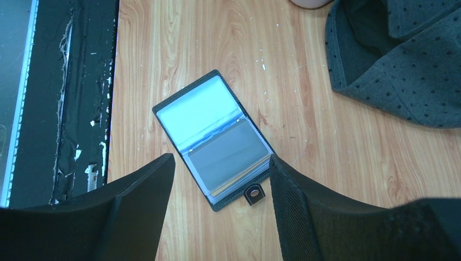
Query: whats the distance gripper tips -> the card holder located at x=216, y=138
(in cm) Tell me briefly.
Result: Around 14.2cm, I'd say.
